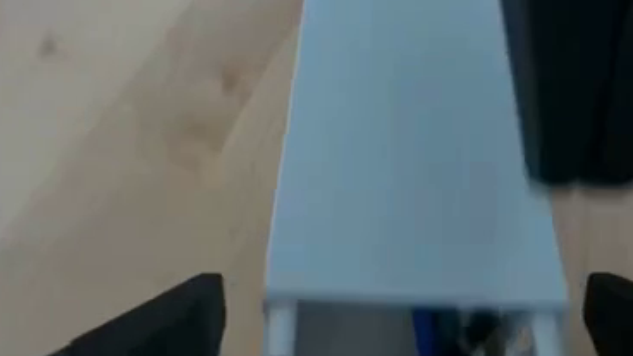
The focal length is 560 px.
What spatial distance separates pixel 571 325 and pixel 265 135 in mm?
105

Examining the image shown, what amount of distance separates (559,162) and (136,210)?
133mm

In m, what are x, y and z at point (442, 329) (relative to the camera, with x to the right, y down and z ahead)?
(0.031, 0.038, 0.135)

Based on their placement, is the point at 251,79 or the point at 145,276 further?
the point at 251,79

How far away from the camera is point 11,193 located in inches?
6.63

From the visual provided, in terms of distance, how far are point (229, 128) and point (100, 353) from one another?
11.5 cm

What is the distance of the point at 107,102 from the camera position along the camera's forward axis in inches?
7.54

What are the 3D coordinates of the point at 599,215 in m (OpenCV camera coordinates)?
(0.082, 0.011, 0.154)

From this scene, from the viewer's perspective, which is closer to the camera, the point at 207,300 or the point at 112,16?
the point at 207,300

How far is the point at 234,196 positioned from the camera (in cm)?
16.4

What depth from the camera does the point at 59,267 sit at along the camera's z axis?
5.97 inches

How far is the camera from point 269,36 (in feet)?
0.692

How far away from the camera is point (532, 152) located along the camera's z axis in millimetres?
57

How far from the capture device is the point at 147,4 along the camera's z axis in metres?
0.226

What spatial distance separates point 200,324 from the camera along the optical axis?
95mm

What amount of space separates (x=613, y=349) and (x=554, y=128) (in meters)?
0.061

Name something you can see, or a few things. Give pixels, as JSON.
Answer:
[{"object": "white slotted duct", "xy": [411, 145]}]

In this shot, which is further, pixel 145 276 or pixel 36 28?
pixel 36 28
